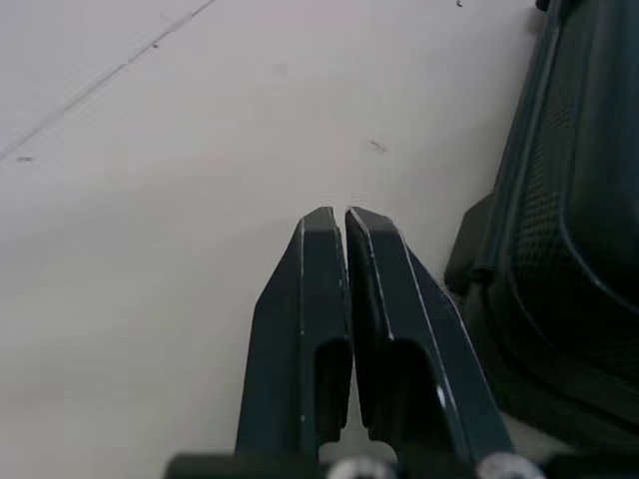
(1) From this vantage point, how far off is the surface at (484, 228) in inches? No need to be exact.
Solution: About 4 inches
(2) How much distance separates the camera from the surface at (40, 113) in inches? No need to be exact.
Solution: About 6 inches
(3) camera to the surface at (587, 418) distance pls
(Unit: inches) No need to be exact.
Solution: About 3 inches
